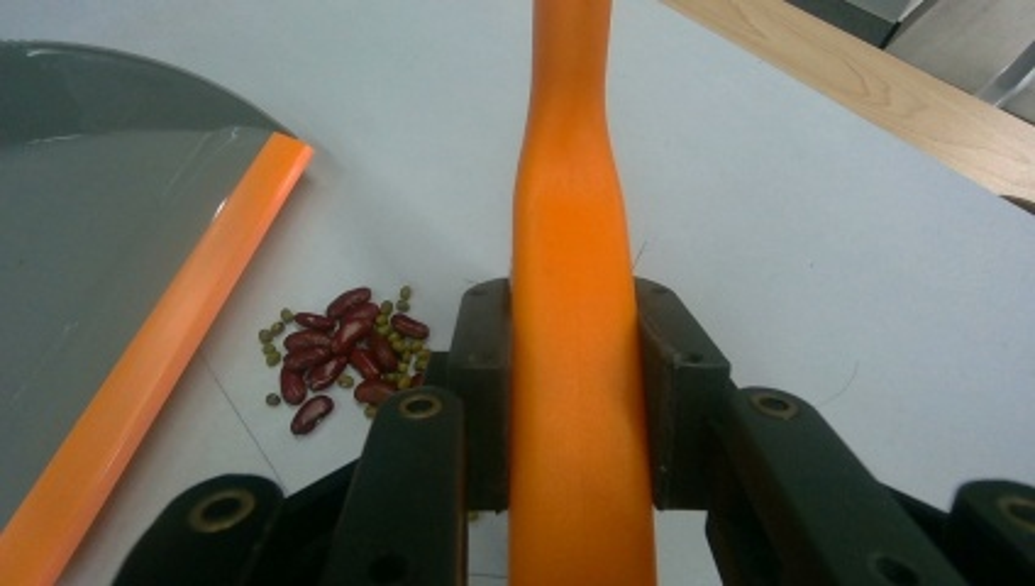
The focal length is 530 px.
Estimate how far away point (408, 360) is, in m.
0.183
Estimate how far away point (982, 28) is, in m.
1.424
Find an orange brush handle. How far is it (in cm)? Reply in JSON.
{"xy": [579, 472], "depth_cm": 7.8}
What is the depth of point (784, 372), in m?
0.188
